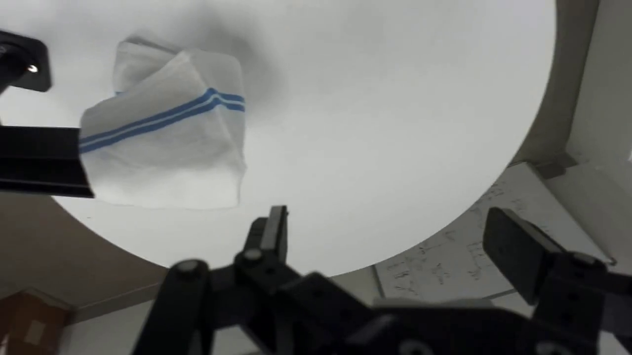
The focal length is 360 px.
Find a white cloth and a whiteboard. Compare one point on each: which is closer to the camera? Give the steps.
White cloth: pixel (161, 136), depth: about 36.3 cm
Whiteboard: pixel (444, 270), depth: about 151.4 cm
Compare the depths: 36.3 < 151.4
Closer to the camera: white cloth
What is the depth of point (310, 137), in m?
0.636
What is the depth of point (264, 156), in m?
0.655
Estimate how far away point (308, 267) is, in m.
0.901
